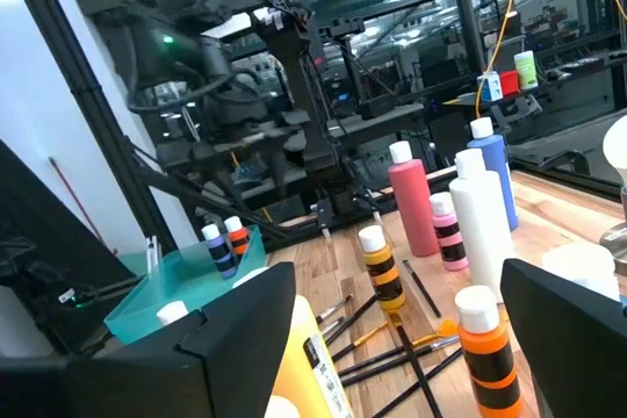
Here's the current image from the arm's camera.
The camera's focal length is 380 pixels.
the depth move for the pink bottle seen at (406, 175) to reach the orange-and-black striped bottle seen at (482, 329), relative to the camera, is closer
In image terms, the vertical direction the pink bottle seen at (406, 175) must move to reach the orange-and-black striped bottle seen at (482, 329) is down.
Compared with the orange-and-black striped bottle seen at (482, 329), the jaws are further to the left in the image.
